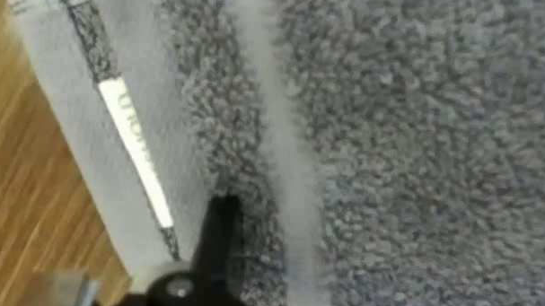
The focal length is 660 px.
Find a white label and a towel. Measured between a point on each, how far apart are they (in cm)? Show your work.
White label: pixel (114, 91), depth ≈ 16.0 cm
Towel: pixel (477, 30), depth ≈ 14.0 cm
Offset in the image plane ≈ 8.4 cm
Depth offset = 16.0 − 14.0 = 2.0 cm
Straight-line distance = √(offset in the image plane² + depth offset²) = √(8.4² + 2.0²) = 8.6 cm
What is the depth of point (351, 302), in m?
0.170
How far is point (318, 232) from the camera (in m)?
0.163
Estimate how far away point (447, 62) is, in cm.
14.3
